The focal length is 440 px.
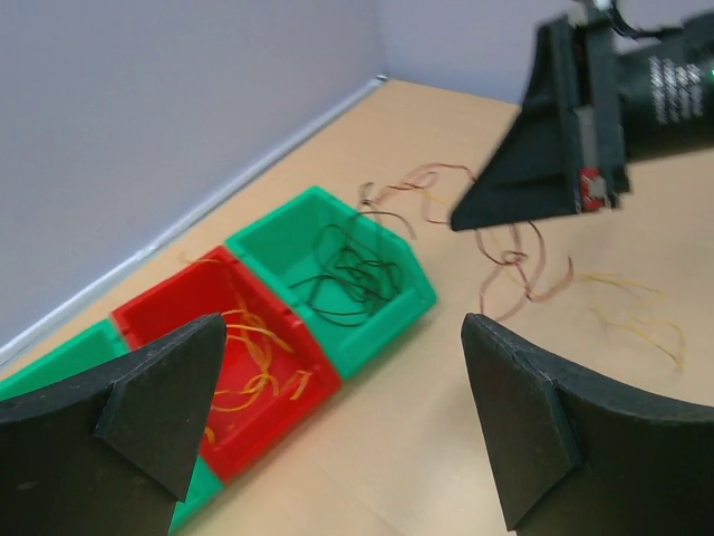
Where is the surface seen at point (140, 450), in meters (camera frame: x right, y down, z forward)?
(-0.048, 0.038, 0.094)

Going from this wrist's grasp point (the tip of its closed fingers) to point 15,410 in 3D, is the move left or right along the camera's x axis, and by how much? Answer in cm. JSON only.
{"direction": "left", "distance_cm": 5.1}

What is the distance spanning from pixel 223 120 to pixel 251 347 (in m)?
0.344

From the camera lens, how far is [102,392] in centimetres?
8.3

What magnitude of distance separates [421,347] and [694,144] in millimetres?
268

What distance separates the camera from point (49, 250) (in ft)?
1.625

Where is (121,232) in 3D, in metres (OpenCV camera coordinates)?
(-0.306, -0.053, 0.554)

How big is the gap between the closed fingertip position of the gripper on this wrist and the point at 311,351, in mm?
217

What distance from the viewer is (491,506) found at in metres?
0.316

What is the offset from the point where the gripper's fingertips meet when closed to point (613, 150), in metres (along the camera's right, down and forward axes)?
(0.123, -0.074, 0.050)

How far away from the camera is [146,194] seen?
22.07 inches

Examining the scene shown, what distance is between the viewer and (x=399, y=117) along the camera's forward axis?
70.6 centimetres

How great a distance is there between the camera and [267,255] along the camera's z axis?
0.467 meters

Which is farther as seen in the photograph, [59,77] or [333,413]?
[59,77]

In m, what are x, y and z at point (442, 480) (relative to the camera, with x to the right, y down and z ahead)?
(0.063, 0.158, 0.333)

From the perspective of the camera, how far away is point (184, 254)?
1.829 feet

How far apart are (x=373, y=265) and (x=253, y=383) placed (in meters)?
0.165

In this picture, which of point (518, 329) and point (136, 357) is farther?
point (518, 329)

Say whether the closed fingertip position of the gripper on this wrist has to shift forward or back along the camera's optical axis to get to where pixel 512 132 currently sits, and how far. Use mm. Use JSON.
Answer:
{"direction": "forward", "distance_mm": 95}

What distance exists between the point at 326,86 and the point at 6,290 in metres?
0.538

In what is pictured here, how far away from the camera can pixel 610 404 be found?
71 mm

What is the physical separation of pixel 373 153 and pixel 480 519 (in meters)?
0.494

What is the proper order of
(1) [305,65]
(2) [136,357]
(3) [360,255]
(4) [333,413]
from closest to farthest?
1. (2) [136,357]
2. (4) [333,413]
3. (3) [360,255]
4. (1) [305,65]

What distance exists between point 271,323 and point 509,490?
1.063 feet

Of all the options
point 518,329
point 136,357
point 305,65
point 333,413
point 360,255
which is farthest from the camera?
point 305,65

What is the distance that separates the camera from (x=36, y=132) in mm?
438

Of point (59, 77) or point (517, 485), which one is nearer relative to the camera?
point (517, 485)
